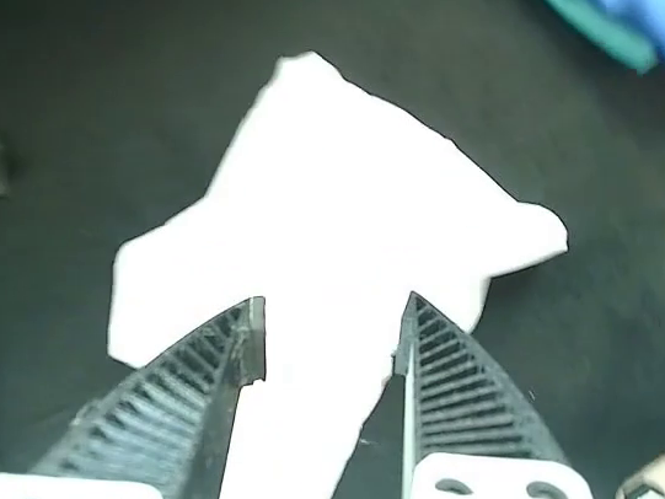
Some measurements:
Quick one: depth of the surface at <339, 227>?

12.8 in.

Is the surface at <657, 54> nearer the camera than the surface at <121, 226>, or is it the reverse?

The surface at <657, 54>.

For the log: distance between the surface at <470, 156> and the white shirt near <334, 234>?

3.6 in.

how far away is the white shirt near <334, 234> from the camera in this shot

12.8 in.

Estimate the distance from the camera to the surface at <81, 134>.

14.4 in.

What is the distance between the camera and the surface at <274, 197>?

13.2 in.

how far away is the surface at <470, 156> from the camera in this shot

12.8 in.

